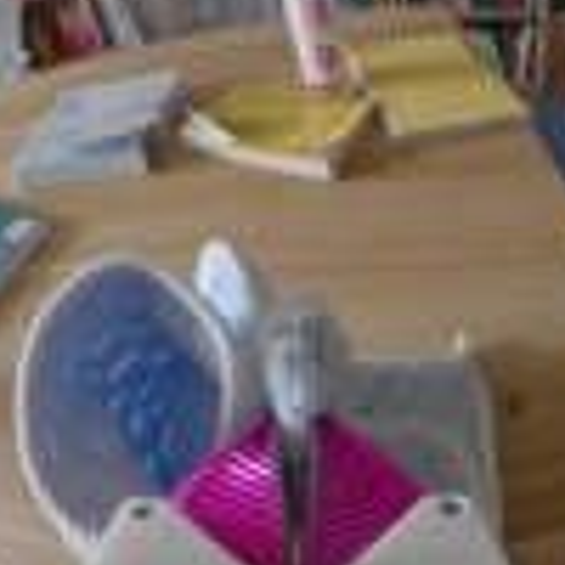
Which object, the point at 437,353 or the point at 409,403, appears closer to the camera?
the point at 409,403

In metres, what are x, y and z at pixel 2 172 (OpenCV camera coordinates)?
(-0.444, -0.163, 0.680)

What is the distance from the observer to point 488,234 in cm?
43.2

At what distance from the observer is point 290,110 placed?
0.593m

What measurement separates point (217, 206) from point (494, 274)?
0.293 metres

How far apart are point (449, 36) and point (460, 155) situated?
12.50 inches

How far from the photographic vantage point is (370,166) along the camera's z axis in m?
0.528

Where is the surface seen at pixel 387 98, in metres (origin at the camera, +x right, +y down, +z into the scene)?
(0.133, -0.230, 0.586)

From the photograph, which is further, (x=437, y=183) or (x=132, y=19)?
(x=132, y=19)

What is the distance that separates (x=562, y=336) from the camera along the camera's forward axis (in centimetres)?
34.8

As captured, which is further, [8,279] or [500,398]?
[8,279]

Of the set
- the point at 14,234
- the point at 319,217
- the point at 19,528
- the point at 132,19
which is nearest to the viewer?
the point at 19,528

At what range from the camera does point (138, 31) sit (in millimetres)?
1233

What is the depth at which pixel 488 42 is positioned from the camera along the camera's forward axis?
1732 millimetres

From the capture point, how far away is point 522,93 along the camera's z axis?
1.861 meters

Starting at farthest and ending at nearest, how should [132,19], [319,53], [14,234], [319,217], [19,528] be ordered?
[132,19] → [319,53] → [14,234] → [319,217] → [19,528]

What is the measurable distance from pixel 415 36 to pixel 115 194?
539 mm

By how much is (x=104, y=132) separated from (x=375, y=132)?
0.350 metres

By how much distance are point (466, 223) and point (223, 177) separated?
27.5 centimetres

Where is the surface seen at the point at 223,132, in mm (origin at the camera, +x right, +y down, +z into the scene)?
(-70, -174, 557)

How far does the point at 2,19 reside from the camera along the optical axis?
1629 mm

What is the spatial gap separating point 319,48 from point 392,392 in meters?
0.432

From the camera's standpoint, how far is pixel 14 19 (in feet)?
5.341
